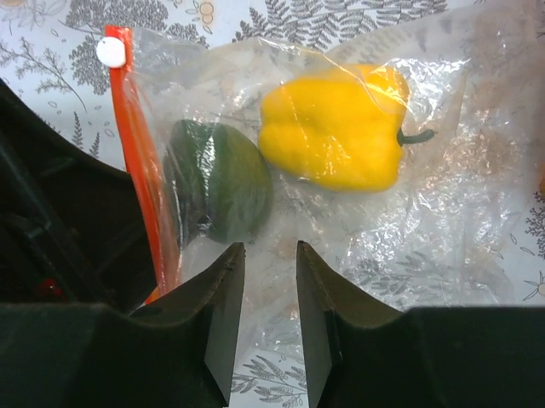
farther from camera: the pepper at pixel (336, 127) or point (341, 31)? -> point (341, 31)
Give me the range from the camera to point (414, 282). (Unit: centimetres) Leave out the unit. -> 23.8
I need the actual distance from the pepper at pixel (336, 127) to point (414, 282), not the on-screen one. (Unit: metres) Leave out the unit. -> 0.128
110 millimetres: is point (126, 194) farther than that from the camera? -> Yes
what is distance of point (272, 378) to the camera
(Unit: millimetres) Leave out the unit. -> 260
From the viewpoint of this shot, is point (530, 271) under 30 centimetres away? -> Yes
